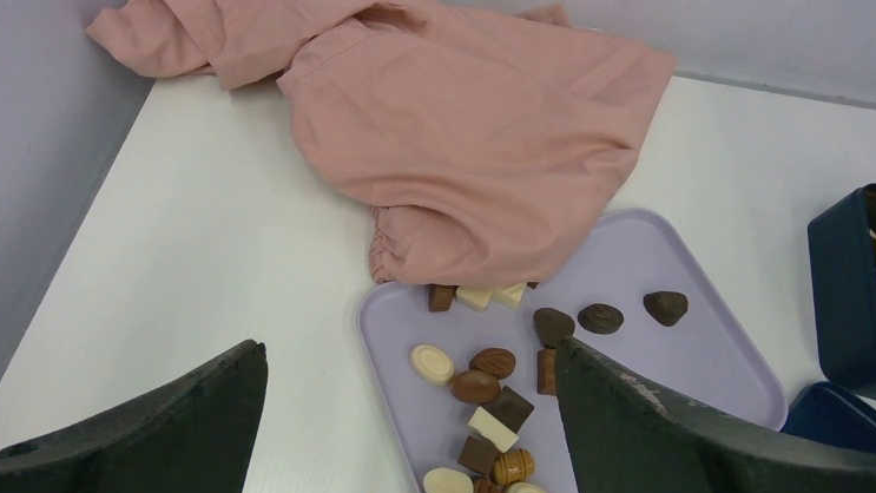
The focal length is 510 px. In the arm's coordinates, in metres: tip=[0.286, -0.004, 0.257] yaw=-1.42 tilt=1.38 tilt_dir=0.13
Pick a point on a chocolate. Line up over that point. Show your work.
Chocolate: at (509, 407)
Where the gripper would land: (388, 472)
Error right in the picture ≈ 0.087 m
Error up in the picture ≈ 0.042 m
Picture right, in the arm's axes = (cos(yaw), sin(yaw)) = (cos(-1.42), sin(-1.42)) = (0.150, -0.989)
Picture up, in the arm's axes = (-sin(yaw), cos(yaw)) = (0.989, 0.150)
Move = error right × picture right + error up × picture up = 0.087 × (0.150, -0.989) + 0.042 × (0.989, 0.150) = (0.055, -0.080) m
Goal = tip + move = (0.286, -0.004) + (0.055, -0.080) = (0.341, -0.084) m
Length of the move = √(0.055² + (-0.080)²) = 0.097 m
Lined up already (within 0.02 m)? 0.097 ≥ 0.02, so no
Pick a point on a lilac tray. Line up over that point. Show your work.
Lilac tray: at (697, 356)
Where the gripper would land: (388, 472)
Error right in the picture ≈ 0.257 m
Error up in the picture ≈ 0.090 m
Picture right, in the arm's axes = (cos(yaw), sin(yaw)) = (cos(-1.42), sin(-1.42)) = (0.150, -0.989)
Picture up, in the arm's axes = (-sin(yaw), cos(yaw)) = (0.989, 0.150)
Move = error right × picture right + error up × picture up = 0.257 × (0.150, -0.989) + 0.090 × (0.989, 0.150) = (0.128, -0.241) m
Goal = tip + move = (0.286, -0.004) + (0.128, -0.241) = (0.414, -0.245) m
Length of the move = √(0.128² + (-0.241)²) = 0.273 m
Lined up already (within 0.02 m)? 0.273 ≥ 0.02, so no
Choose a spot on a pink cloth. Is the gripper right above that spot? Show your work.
Pink cloth: at (472, 112)
Where the gripper would land: (388, 472)
Error right in the picture ≈ 0.069 m
Error up in the picture ≈ 0.297 m
Picture right, in the arm's axes = (cos(yaw), sin(yaw)) = (cos(-1.42), sin(-1.42)) = (0.150, -0.989)
Picture up, in the arm's axes = (-sin(yaw), cos(yaw)) = (0.989, 0.150)
Move = error right × picture right + error up × picture up = 0.069 × (0.150, -0.989) + 0.297 × (0.989, 0.150) = (0.304, -0.024) m
Goal = tip + move = (0.286, -0.004) + (0.304, -0.024) = (0.590, -0.028) m
Length of the move = √(0.304² + (-0.024)²) = 0.305 m
Lined up (within 0.02 m)? 0.305 ≥ 0.02, so no
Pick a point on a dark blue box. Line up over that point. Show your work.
Dark blue box: at (864, 366)
Where the gripper would land: (388, 472)
Error right in the picture ≈ 0.371 m
Error up in the picture ≈ 0.072 m
Picture right, in the arm's axes = (cos(yaw), sin(yaw)) = (cos(-1.42), sin(-1.42)) = (0.150, -0.989)
Picture up, in the arm's axes = (-sin(yaw), cos(yaw)) = (0.989, 0.150)
Move = error right × picture right + error up × picture up = 0.371 × (0.150, -0.989) + 0.072 × (0.989, 0.150) = (0.127, -0.356) m
Goal = tip + move = (0.286, -0.004) + (0.127, -0.356) = (0.413, -0.360) m
Length of the move = √(0.127² + (-0.356)²) = 0.378 m
Lined up already (within 0.02 m)? 0.378 ≥ 0.02, so no
